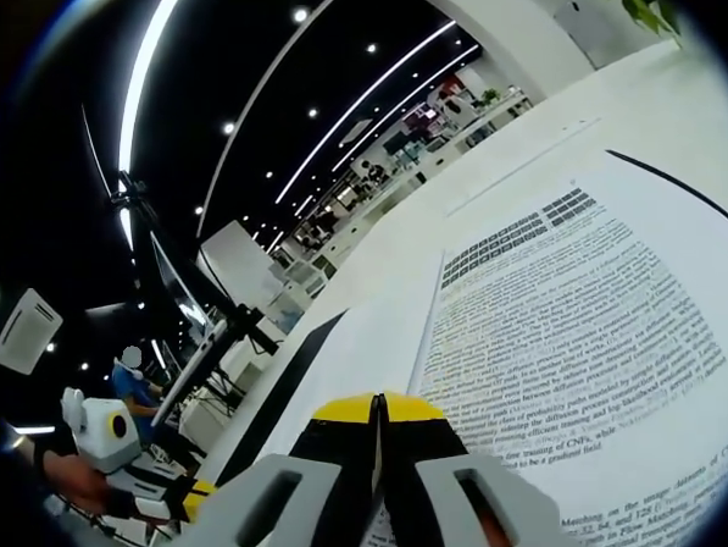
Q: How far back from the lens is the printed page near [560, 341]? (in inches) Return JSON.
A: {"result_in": 3.0}
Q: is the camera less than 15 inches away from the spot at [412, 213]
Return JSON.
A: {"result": false}
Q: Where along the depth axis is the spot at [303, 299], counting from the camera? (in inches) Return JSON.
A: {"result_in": 138.4}
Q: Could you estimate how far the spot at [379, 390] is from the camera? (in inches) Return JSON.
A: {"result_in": 5.9}
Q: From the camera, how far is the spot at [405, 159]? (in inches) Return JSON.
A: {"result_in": 201.9}
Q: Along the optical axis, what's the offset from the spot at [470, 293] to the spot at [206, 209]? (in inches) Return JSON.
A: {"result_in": 135.5}
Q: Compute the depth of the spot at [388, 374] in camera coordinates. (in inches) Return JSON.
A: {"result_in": 6.2}
